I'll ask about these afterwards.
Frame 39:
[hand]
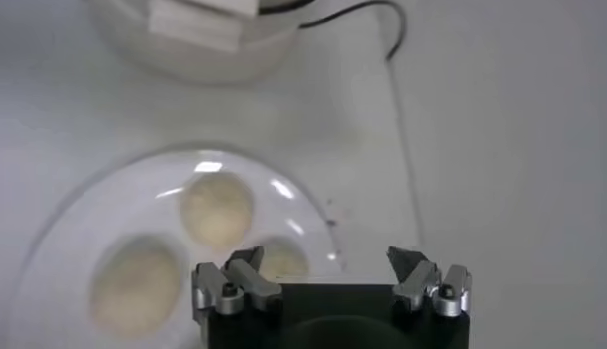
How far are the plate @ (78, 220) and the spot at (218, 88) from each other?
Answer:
22.7 centimetres
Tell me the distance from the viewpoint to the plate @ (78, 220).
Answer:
32.1 centimetres
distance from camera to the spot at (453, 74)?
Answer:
45.0 centimetres
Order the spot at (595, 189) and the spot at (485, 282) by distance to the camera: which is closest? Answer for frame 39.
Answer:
the spot at (595, 189)
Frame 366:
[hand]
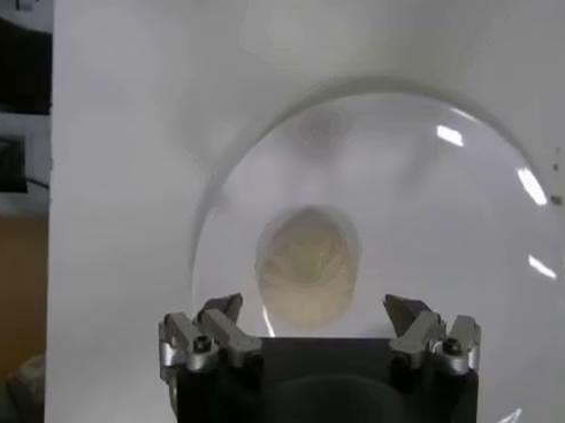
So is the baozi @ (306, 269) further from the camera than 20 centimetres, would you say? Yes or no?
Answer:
yes
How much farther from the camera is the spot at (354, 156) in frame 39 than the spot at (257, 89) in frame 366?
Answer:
16.7 centimetres
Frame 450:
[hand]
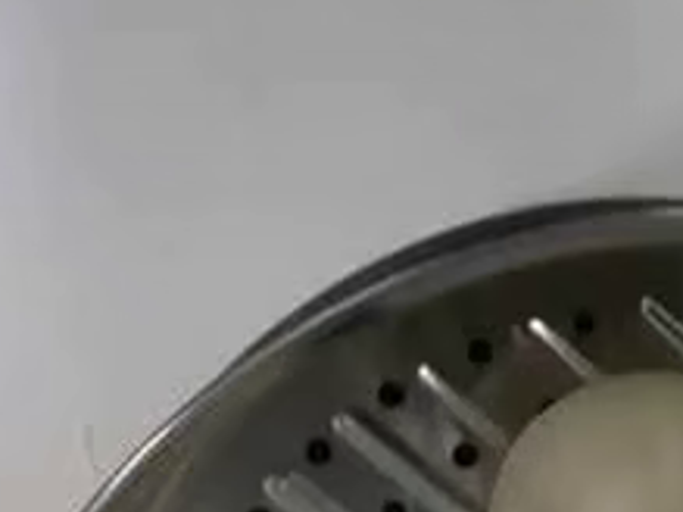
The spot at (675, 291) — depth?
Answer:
25.6 centimetres
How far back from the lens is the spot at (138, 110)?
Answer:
41.4 centimetres
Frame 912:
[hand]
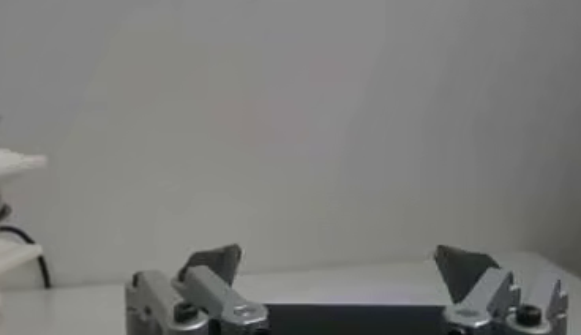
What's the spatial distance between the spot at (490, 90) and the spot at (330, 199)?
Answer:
24.6 centimetres
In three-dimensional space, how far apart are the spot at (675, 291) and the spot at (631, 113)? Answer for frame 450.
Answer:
16.1 centimetres
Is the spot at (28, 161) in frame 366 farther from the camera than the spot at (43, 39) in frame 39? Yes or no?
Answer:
yes
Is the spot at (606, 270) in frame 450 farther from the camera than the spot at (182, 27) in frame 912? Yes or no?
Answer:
no
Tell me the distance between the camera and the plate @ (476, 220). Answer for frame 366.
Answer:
32.5 centimetres
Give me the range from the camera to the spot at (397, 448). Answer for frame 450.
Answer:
26.2 centimetres
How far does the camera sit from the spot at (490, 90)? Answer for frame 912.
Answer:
64.1 centimetres
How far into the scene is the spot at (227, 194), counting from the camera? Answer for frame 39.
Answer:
39.1 centimetres
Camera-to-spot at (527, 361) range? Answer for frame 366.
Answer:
32.2 centimetres
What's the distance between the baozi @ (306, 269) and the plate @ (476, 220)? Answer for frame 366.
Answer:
16.4 centimetres
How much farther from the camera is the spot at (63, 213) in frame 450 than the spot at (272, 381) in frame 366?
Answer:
28.0 centimetres
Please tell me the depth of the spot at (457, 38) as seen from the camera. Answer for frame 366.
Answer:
33.0 centimetres
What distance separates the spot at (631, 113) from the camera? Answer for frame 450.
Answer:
39.9 centimetres
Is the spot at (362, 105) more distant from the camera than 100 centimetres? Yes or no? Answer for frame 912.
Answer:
no
